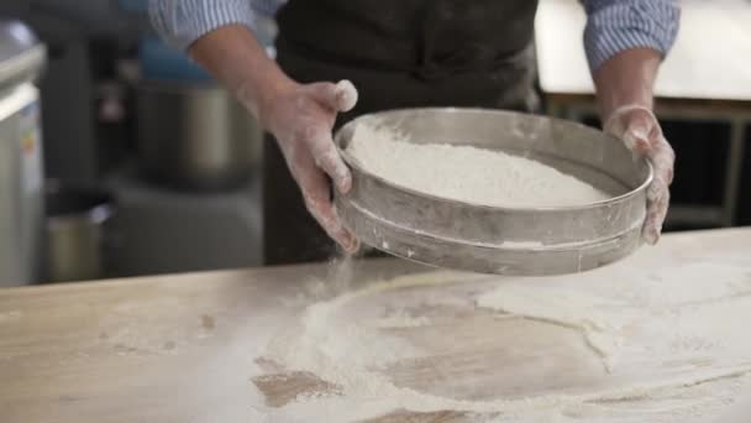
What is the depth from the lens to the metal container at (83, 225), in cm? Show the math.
Opposite edges: (76, 187), (76, 281)
Actual size across the line of sight ≈ 29.6 cm
Apparent size = 281 - 187 = 94 px
Focal length ≈ 850 px
Depth = focal length * actual size / apparent size = 850 * 29.6 / 94 = 267.7 cm
